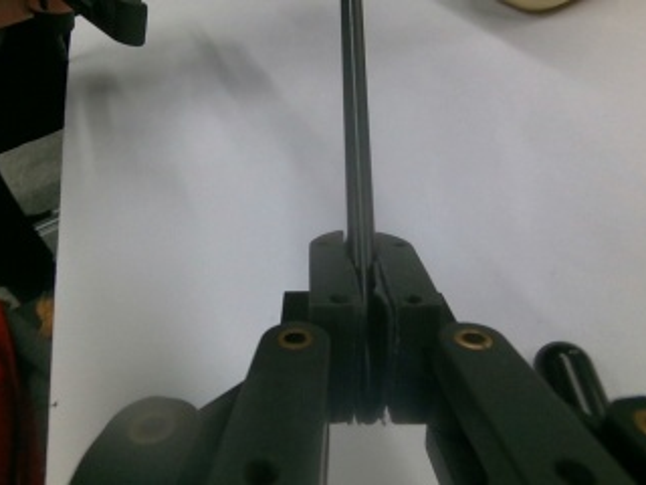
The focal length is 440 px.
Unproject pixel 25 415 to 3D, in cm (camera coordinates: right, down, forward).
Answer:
(-16.4, 9.5, 23.8)

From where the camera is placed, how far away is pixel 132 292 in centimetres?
19.7

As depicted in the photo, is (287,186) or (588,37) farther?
(588,37)

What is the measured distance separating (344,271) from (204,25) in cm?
33.8

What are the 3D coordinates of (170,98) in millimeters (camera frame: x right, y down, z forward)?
(-103, -98, 295)

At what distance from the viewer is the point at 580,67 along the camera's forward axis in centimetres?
22.9

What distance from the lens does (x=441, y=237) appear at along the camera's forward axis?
0.597 feet

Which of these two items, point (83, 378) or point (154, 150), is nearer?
point (83, 378)

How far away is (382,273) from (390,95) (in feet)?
0.599

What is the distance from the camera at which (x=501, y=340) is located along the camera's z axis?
70 mm

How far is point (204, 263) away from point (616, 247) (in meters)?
0.167

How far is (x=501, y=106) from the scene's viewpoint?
0.224 metres

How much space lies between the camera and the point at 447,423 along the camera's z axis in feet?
0.229

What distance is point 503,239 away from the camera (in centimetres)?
17.6

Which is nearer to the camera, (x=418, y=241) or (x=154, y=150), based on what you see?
(x=418, y=241)

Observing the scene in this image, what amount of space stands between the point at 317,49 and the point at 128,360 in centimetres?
22.7

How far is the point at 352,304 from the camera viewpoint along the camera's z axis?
0.256 feet
